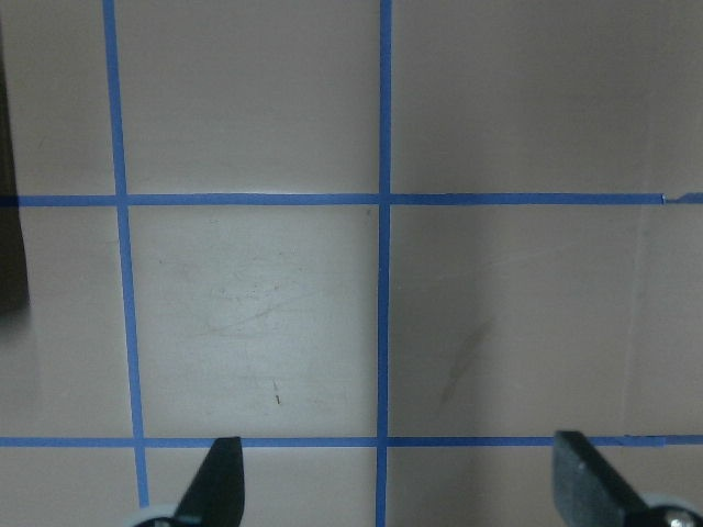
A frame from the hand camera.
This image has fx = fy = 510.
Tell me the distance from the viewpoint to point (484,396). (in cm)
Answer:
49.6 cm
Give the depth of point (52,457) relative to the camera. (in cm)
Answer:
50.6 cm
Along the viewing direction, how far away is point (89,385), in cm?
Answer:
49.4 cm
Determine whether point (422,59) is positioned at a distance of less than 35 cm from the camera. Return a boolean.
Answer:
false
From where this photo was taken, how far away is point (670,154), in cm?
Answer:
45.8 cm
